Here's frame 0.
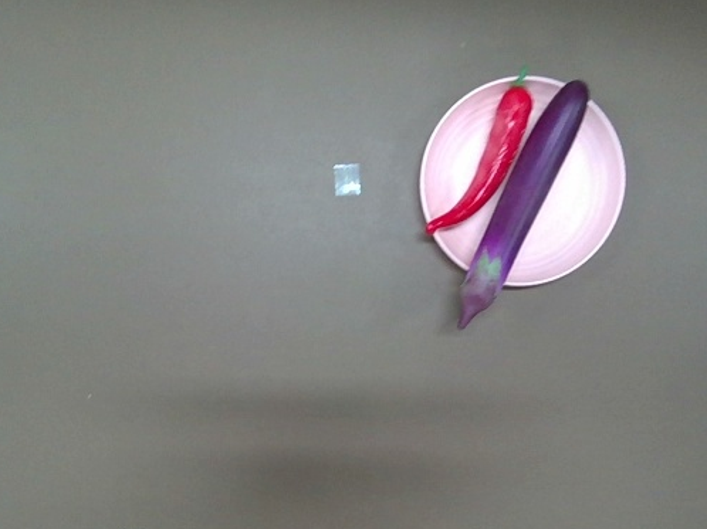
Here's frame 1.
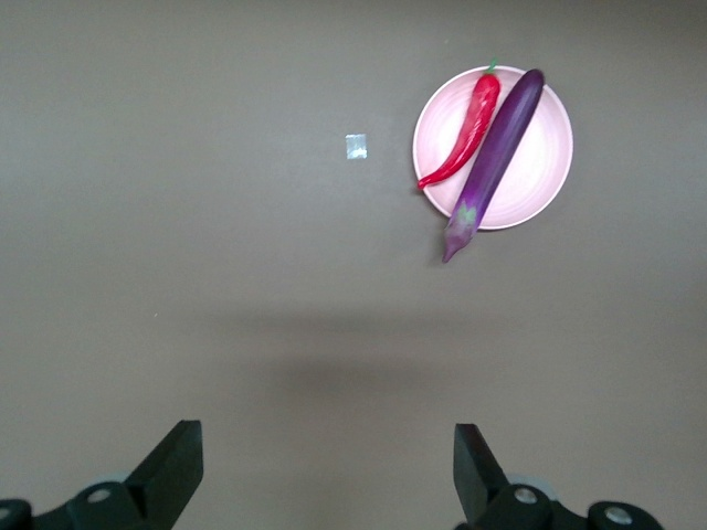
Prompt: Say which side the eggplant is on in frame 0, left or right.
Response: right

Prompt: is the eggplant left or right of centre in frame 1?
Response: right

